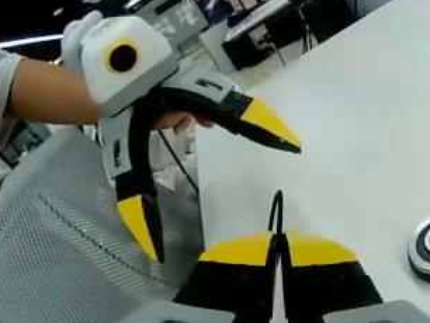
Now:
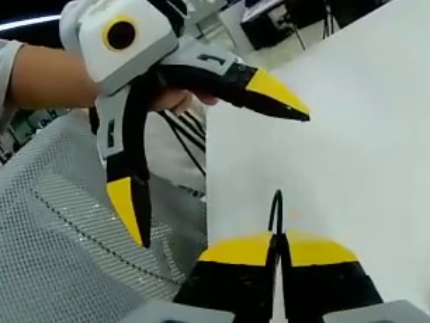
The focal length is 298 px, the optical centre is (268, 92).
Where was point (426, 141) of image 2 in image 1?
[397, 137]
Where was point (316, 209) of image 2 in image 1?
[301, 203]
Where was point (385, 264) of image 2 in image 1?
[365, 242]
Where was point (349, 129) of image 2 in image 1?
[327, 133]
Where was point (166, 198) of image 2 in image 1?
[167, 205]
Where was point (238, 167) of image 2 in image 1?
[227, 174]
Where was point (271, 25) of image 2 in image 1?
[252, 45]
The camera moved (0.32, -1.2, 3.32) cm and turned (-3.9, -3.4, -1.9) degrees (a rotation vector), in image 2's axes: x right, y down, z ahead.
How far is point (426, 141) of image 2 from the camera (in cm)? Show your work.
Match in image 1: (397, 137)
Lens distortion: too large to triangulate
Estimated depth ≈ 22.9 cm
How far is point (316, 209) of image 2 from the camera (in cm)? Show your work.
Match in image 1: (301, 203)
Lens distortion: too large to triangulate
Estimated depth ≈ 23.2 cm
